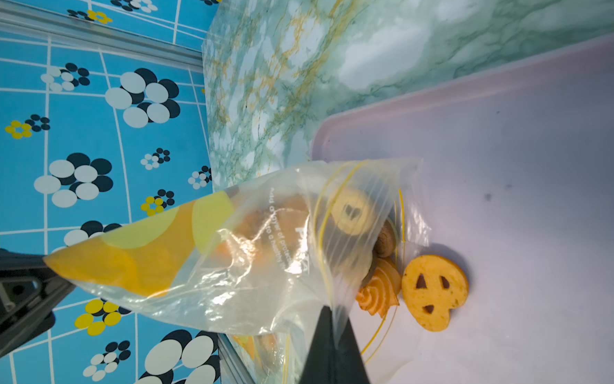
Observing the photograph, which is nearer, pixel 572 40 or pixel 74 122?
pixel 572 40

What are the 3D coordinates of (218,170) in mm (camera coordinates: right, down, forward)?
(-199, -48, 546)

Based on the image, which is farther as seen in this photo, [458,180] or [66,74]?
[66,74]

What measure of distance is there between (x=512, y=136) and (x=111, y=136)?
72.8cm

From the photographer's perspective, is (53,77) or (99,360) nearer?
(53,77)

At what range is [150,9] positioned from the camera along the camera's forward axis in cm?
48.4

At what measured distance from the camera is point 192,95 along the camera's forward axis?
2.166ft

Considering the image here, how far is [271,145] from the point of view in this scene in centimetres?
32.4

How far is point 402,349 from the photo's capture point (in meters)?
0.172

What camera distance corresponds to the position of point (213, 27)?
50.4cm

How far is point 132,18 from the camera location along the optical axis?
1.664ft

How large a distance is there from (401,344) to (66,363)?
0.721 m

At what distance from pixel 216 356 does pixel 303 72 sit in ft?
2.538

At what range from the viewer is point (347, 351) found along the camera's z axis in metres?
0.070

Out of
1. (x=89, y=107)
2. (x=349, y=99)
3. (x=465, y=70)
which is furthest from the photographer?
(x=89, y=107)

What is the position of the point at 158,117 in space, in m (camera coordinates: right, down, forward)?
(-0.376, -0.179, 0.621)

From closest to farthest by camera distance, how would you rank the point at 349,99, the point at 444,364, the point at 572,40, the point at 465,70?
the point at 572,40 < the point at 465,70 < the point at 444,364 < the point at 349,99

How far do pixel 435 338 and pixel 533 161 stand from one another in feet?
0.387

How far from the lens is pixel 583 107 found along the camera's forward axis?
0.291 ft

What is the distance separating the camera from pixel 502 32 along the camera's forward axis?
0.363 ft

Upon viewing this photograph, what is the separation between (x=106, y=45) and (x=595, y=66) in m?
0.776

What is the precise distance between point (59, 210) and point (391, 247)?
684mm

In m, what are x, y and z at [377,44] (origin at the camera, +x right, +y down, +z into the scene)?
(0.055, -0.107, 0.173)
